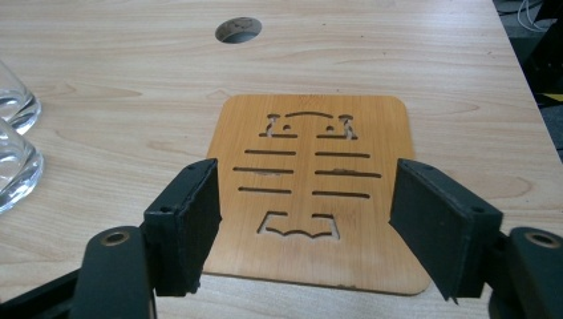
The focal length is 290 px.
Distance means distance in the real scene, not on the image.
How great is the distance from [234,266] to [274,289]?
0.025 metres

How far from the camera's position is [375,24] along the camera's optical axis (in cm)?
28.1

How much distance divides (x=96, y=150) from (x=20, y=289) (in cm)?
10.0

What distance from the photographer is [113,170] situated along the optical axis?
211mm

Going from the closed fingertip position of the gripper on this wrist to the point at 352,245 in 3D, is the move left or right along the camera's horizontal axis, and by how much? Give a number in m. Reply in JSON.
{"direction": "right", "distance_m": 0.031}

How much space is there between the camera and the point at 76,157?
22.2 centimetres

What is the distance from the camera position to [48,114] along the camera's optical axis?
0.838ft

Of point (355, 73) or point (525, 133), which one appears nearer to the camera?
point (525, 133)

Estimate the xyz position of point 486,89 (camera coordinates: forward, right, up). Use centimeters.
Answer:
(21.7, 15.6, 5.3)

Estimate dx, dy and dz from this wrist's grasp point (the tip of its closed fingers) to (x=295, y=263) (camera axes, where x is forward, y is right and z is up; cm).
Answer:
(4.6, -0.1, -5.1)

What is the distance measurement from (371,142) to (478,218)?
138 mm

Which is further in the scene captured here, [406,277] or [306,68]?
[306,68]

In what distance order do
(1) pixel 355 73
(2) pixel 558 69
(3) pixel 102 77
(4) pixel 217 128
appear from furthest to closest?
1. (2) pixel 558 69
2. (3) pixel 102 77
3. (1) pixel 355 73
4. (4) pixel 217 128

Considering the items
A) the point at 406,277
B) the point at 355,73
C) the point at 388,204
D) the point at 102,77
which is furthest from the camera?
the point at 102,77

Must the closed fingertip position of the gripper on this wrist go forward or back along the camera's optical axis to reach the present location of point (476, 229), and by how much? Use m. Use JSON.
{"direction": "back", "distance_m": 0.048}

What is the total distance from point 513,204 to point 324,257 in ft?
0.373

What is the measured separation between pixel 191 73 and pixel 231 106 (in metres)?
0.065

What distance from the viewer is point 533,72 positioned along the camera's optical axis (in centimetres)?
100.5

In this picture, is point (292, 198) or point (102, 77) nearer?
point (292, 198)

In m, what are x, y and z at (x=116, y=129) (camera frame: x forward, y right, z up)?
(0.235, -0.135, 0.024)

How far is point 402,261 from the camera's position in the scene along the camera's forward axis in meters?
0.153

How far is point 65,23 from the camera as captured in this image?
35.2 centimetres

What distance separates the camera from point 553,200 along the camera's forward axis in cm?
16.4

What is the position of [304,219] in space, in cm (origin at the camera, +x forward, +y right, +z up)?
(17.2, 1.4, -3.6)

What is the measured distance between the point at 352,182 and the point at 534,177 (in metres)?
0.108

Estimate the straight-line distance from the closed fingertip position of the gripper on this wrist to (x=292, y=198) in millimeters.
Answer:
70

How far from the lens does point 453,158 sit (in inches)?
7.32
